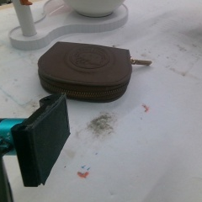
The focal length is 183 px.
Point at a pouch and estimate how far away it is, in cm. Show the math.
Location: (85, 71)
Edge pixels: (38, 65), (130, 78)
Size in pixels = √((130 − 38)² + (78 − 65)²) = 93 px
Actual size ≈ 10.4 cm
Distance from the camera = focal length × actual size ÷ size in pixels = 183 × 10.4 ÷ 93 = 20.5 cm
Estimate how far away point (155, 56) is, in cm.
28.9
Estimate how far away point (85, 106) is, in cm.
20.3
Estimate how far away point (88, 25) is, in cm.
31.7
